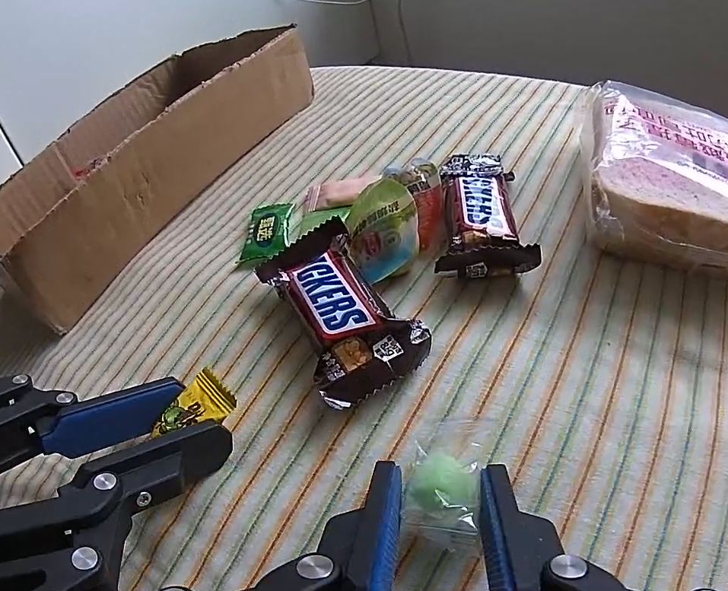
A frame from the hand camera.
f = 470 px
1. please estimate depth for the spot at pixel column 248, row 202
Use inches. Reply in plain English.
Close to 10.3 inches.
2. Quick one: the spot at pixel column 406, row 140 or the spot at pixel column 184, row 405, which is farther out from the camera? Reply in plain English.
It would be the spot at pixel column 406, row 140.
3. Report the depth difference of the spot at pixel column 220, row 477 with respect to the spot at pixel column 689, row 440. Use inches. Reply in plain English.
Looks like 1.3 inches.
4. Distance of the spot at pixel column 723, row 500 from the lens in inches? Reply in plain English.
Around 3.8 inches.
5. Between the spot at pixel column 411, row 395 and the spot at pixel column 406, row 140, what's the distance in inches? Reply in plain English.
Looks like 6.8 inches.
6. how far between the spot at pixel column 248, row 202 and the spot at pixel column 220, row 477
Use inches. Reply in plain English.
Around 6.4 inches, point to point.
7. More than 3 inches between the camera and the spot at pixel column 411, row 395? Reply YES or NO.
YES
